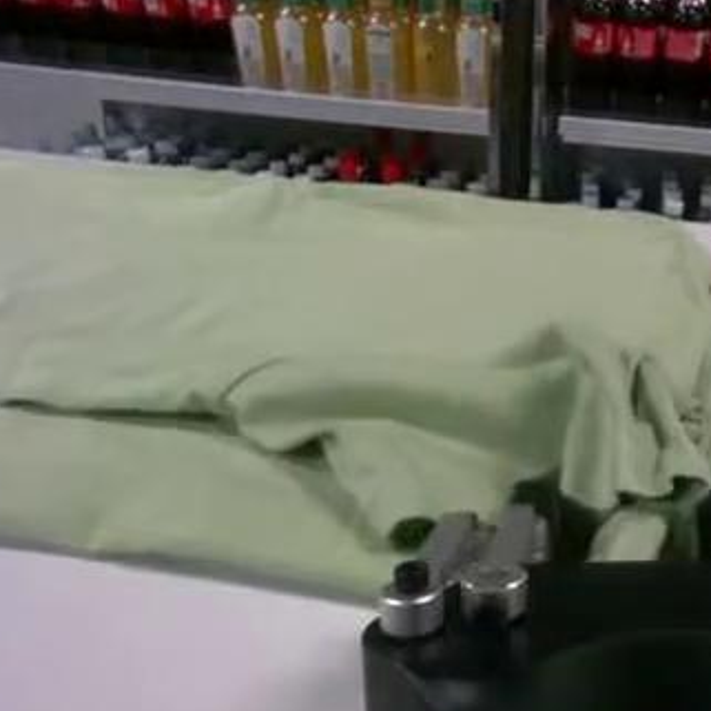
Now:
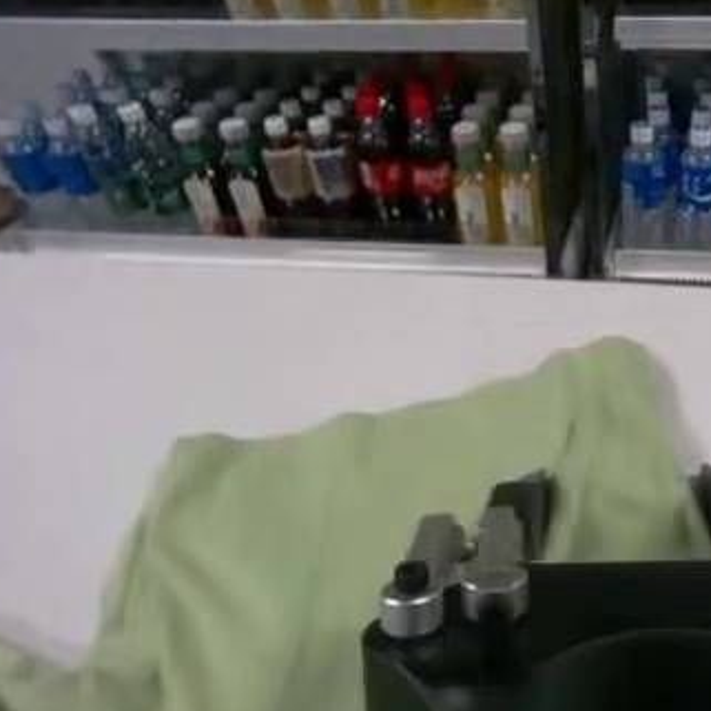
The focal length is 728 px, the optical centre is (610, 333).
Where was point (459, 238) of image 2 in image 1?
hidden
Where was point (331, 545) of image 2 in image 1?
[362, 274]
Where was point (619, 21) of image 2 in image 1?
[563, 119]
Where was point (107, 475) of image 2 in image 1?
[222, 246]
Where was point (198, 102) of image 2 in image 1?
[195, 157]
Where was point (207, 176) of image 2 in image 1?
hidden
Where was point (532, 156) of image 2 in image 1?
hidden
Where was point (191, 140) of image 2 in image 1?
hidden
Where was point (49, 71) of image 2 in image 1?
[61, 121]
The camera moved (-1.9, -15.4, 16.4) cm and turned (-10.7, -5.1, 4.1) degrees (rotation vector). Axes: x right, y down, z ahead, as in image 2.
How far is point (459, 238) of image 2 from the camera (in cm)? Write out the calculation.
In image 1: hidden, so can't triangulate
Depth ≈ 114.5 cm
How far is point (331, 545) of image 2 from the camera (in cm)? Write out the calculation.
In image 1: (362, 274)
Lens distortion: small
Without the rotation = (362, 274) rotated by (10.7, 5.1, -4.1) degrees = (418, 153)
Parallax in y = 153 - 545 = -392 px
Pixels from centre = 153 - 333 = -180 px
Depth = (focal length · move down - pixels from centre · move ahead) / parallax = (728 · (-15.4) - (-180) · 16.4) / (-392) = (-11211.2 - (-2952)) / (-392) = -8259.2 / (-392) = 21.1 cm
